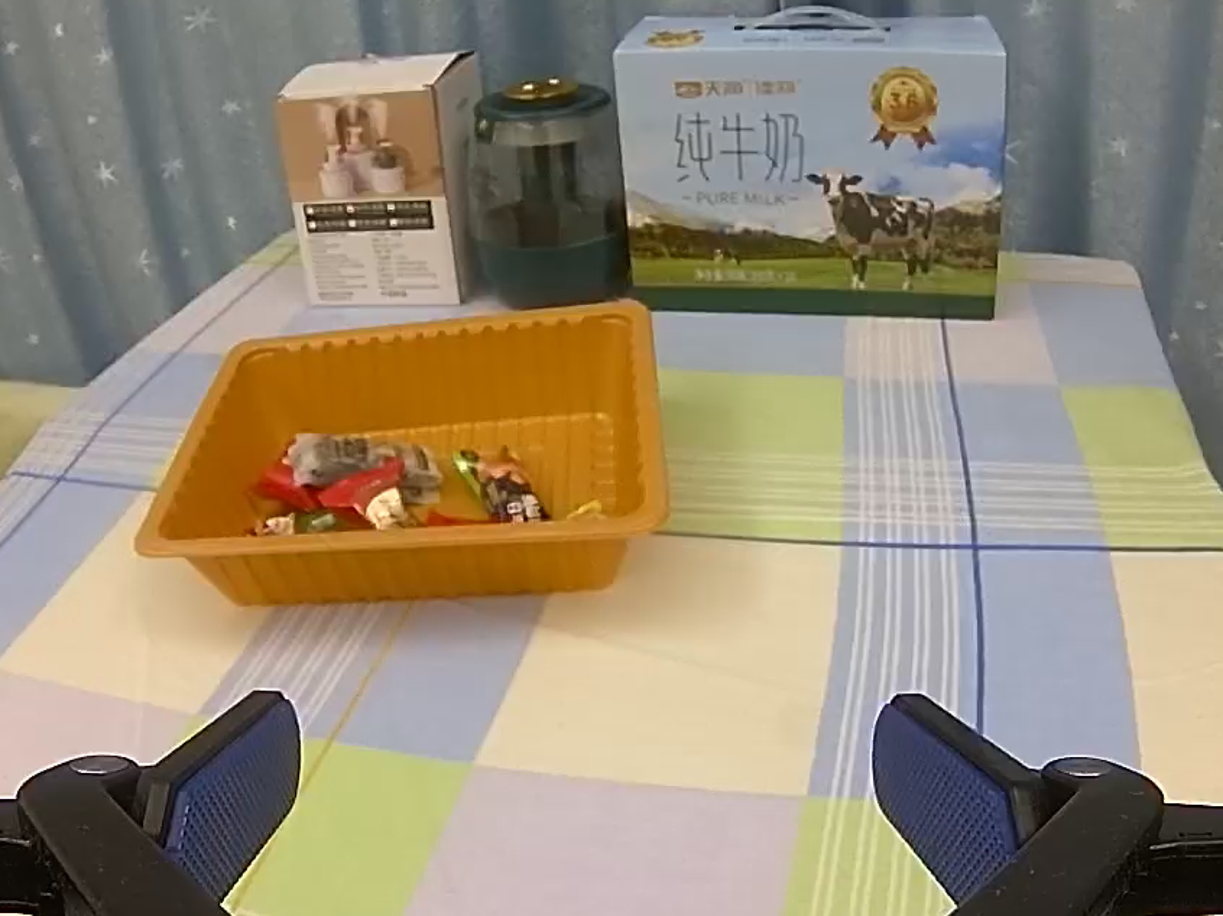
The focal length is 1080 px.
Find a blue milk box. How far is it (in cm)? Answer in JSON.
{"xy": [810, 158], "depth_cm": 73.6}
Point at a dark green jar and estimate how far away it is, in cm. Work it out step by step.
Position in the image: (545, 152)
Endpoints: (470, 198), (622, 186)
Apparent span = sqrt((622 - 470)**2 + (198 - 186)**2) = 152 px
Physical span ~ 11.6 cm
Distance = focal length * physical span / apparent span = 1080 * 11.6 / 152 = 82.4 cm
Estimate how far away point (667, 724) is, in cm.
48.3
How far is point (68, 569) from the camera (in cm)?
61.4
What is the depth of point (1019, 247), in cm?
90.8
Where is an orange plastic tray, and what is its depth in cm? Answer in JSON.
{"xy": [545, 386], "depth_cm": 68.6}
